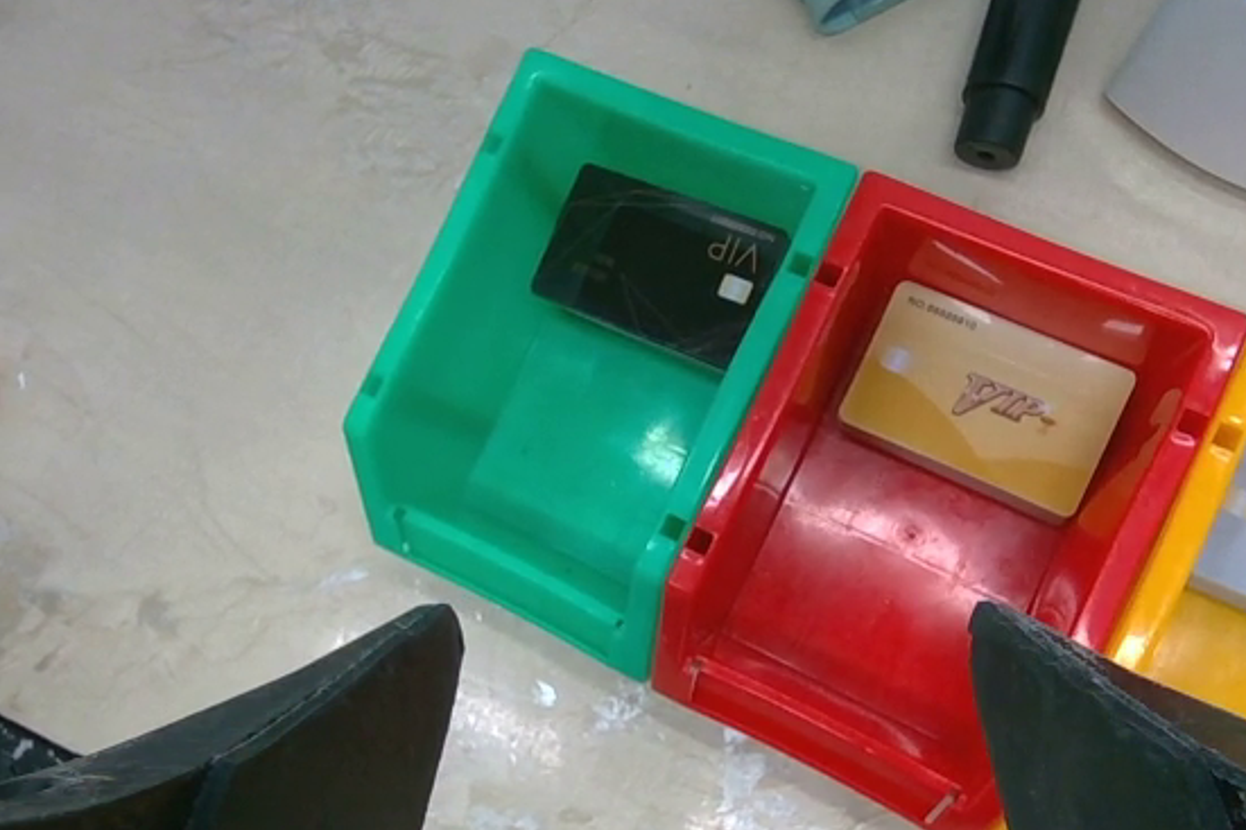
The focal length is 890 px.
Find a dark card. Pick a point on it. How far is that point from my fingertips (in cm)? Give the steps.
Where the fingertips would meet: pixel (710, 625), depth ≈ 14.9 cm
Dark card: pixel (656, 263), depth ≈ 32.7 cm
Ahead = object depth − fingertip depth = 32.7 − 14.9 = 17.8 cm
Right of the fingertips ≈ -2.1 cm
Down from the fingertips ≈ -11.1 cm
Distance = √(ahead² + right² + down²) = √(17.8² + (-2.1)² + (-11.1)²) = 21.1 cm
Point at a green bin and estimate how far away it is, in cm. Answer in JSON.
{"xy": [442, 426], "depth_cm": 32.8}
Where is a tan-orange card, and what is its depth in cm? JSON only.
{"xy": [989, 396], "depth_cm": 30.3}
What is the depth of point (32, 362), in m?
0.41
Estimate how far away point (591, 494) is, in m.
0.35
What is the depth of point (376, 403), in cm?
28.9
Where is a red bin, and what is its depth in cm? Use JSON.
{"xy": [883, 641], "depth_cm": 32.9}
